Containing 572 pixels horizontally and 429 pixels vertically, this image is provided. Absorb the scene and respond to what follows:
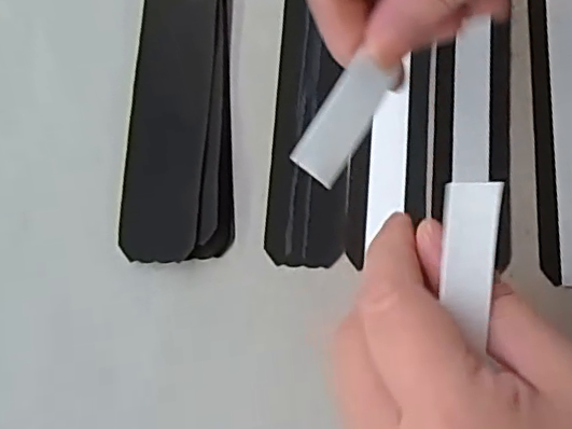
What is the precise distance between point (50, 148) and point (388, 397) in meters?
0.18

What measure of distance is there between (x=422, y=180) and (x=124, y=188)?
0.398 ft

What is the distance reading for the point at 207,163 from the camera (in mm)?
264

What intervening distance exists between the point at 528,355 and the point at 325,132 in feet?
0.28

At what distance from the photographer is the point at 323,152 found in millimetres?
191

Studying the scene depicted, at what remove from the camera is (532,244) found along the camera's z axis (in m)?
0.25

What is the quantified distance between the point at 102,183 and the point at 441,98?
0.464ft

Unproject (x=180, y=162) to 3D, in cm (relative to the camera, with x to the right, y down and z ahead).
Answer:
(-4.2, -2.1, 26.5)

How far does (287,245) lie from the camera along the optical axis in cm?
26.1

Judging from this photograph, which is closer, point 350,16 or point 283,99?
point 350,16

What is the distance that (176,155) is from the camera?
0.27m

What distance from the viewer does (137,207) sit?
26.7 cm

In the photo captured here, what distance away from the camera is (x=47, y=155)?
10.70 inches

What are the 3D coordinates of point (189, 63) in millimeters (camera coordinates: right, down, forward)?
(-40, -63, 270)

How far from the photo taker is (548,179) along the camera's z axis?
0.26 m

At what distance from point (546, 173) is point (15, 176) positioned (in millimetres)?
217

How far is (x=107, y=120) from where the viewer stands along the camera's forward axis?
0.27m

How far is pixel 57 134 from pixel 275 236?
0.324 feet

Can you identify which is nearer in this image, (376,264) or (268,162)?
(376,264)

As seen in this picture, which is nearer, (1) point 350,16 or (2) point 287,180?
(1) point 350,16

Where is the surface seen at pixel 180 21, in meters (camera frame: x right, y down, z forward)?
(-0.045, -0.083, 0.276)
